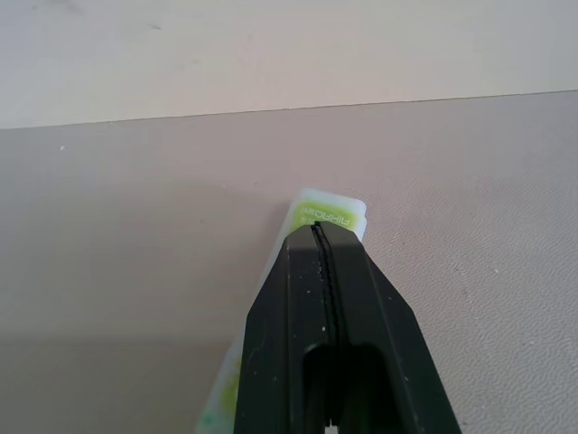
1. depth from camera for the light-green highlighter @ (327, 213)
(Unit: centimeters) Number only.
10.8
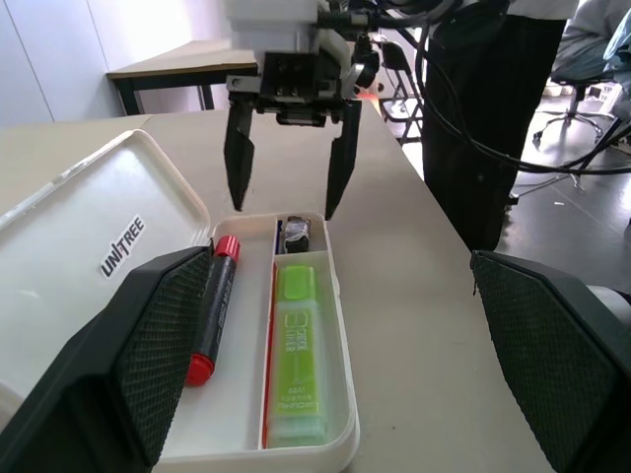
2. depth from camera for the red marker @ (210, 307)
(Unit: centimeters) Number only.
19.7
